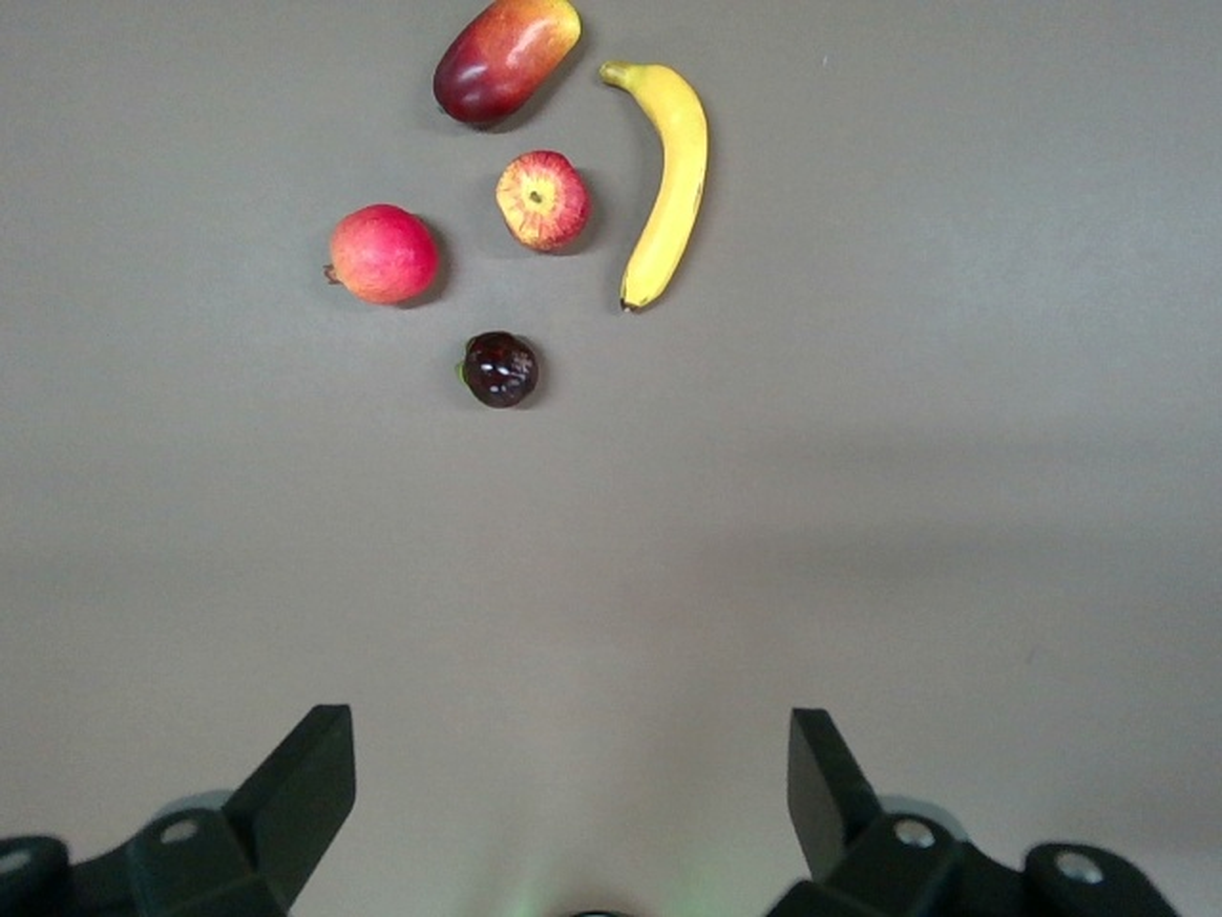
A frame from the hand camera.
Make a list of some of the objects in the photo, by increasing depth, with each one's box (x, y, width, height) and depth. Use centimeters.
- red mango: [433, 0, 147, 128]; 53.9 cm
- red apple: [496, 151, 94, 101]; 54.5 cm
- red apple: [325, 204, 114, 102]; 55.1 cm
- yellow banana: [600, 61, 108, 250]; 55.5 cm

